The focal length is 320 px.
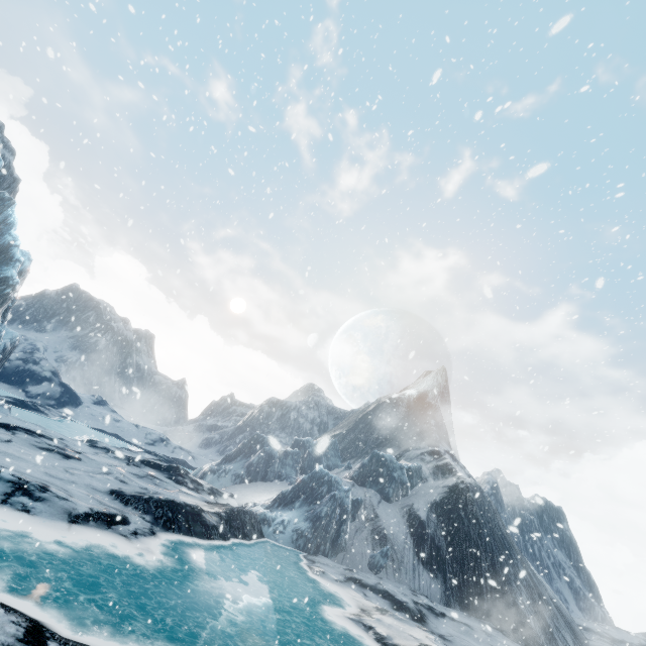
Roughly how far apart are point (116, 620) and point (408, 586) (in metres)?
22.8

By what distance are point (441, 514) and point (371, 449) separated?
60.6 feet

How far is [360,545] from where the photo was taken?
85.8 feet

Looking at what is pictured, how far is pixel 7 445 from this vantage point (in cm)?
1554

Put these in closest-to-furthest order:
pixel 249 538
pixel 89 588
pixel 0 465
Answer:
pixel 89 588
pixel 0 465
pixel 249 538

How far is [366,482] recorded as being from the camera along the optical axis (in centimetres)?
3381

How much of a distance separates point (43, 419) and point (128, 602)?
121 feet

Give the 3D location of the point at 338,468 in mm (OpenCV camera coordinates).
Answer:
(2177, 20292, 44938)

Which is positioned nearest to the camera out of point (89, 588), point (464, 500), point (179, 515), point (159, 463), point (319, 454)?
point (89, 588)

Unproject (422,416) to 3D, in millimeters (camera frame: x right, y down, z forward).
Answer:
(16429, 15429, 53375)

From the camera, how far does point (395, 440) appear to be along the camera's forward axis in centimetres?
4984

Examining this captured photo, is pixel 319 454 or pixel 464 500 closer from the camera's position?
pixel 464 500

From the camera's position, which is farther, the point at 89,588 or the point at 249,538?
the point at 249,538

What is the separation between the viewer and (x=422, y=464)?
131 ft

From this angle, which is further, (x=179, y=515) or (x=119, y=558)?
(x=179, y=515)

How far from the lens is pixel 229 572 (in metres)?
13.5

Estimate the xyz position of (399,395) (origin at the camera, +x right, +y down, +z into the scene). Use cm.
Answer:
(1432, 1356, 6069)

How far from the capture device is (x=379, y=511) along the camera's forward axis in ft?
98.3

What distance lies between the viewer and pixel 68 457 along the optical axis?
18.6 m

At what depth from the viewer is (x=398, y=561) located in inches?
990

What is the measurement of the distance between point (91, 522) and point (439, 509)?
29.9m

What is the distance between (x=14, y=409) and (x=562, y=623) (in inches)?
2110

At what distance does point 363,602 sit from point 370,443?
34144 mm
